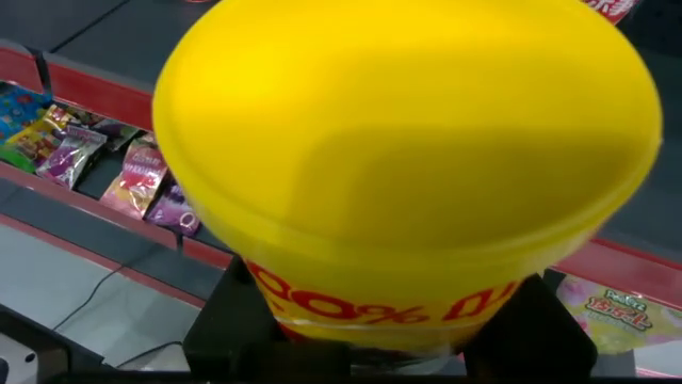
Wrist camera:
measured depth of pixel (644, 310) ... 509 millimeters
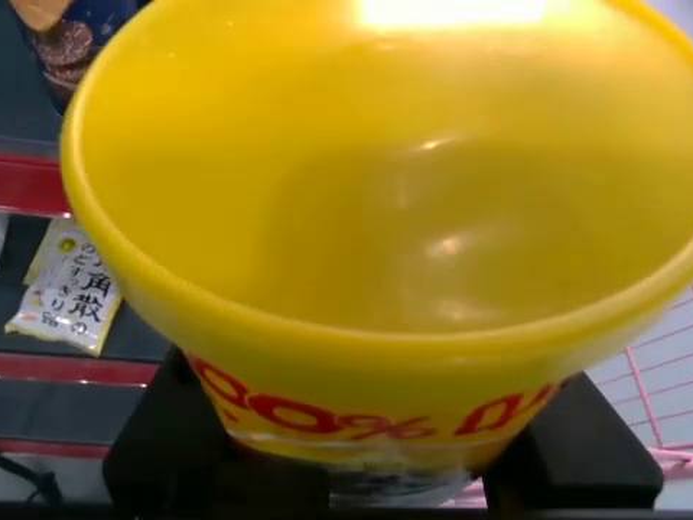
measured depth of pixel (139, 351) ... 638 millimeters
